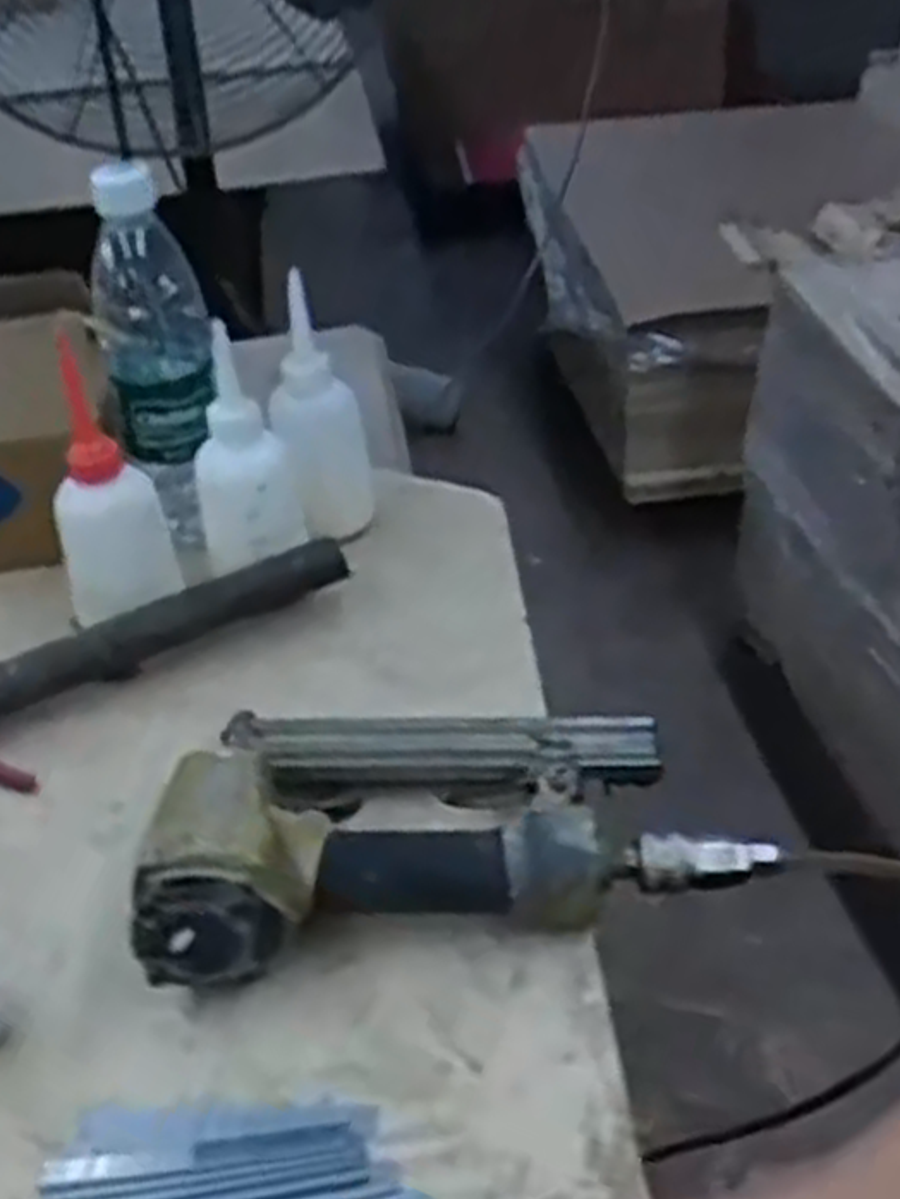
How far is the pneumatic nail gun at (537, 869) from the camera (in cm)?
57.4
